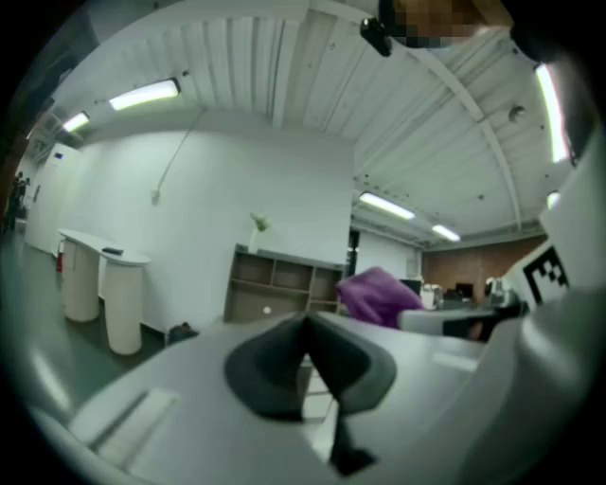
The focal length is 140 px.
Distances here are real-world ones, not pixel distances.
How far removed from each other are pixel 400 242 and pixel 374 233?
1.402 metres

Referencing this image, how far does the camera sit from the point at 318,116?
1342 mm

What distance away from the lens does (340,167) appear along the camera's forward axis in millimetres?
1479

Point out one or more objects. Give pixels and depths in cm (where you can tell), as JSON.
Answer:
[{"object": "cloth", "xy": [376, 295], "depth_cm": 16.5}, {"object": "shelf", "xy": [282, 285]}]

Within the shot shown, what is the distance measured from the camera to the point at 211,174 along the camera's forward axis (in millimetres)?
1126

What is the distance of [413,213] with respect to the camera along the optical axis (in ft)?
7.366

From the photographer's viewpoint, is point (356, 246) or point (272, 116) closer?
point (272, 116)

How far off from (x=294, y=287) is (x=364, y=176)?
7.090 ft

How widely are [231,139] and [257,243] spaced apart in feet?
3.879

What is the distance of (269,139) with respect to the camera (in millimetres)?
1314

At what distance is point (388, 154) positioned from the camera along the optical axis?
163.7cm

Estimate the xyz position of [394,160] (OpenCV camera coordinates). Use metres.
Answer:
(1.322, -1.211, 1.727)

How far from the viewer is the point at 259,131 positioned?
1303mm

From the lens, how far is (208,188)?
110.7cm

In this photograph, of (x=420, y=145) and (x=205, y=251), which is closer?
(x=205, y=251)

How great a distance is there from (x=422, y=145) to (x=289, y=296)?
2.387 meters

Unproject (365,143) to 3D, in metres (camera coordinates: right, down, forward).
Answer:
(0.814, -1.317, 1.583)

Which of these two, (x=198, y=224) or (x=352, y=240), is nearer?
(x=198, y=224)
